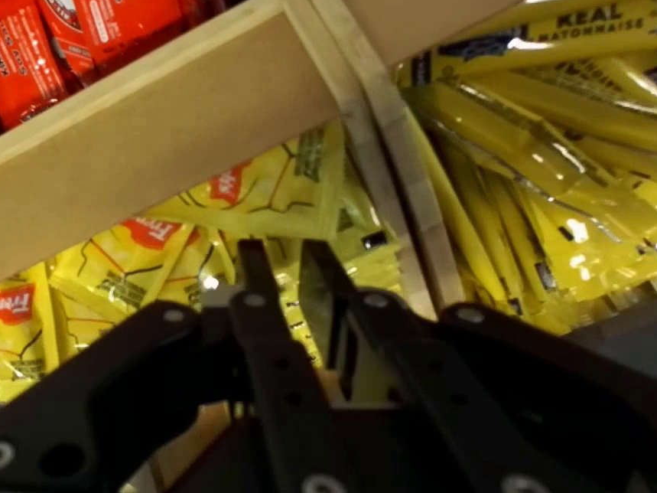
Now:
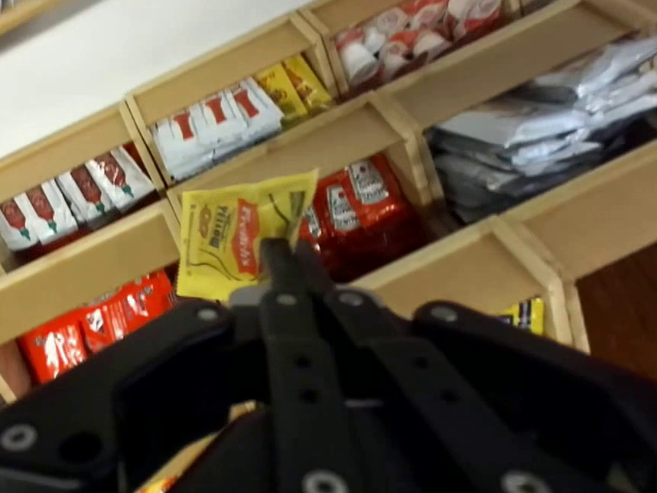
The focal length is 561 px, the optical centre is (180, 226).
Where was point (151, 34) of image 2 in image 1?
out of view
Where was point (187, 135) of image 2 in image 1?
out of view
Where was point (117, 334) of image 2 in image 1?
[97, 29]
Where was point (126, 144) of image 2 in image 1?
out of view
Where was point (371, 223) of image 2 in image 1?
out of view
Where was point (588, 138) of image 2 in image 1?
out of view
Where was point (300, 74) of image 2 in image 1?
out of view
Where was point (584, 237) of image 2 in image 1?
out of view
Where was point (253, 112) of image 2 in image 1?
out of view
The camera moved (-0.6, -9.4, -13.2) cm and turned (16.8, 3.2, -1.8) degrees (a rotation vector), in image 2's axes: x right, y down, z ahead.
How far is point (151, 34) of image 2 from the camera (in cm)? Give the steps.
Match in image 1: out of view, so can't triangulate
Estimated depth ≈ 46.1 cm
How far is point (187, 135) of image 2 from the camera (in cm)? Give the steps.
Match in image 1: out of view, so can't triangulate
Estimated depth ≈ 44.7 cm
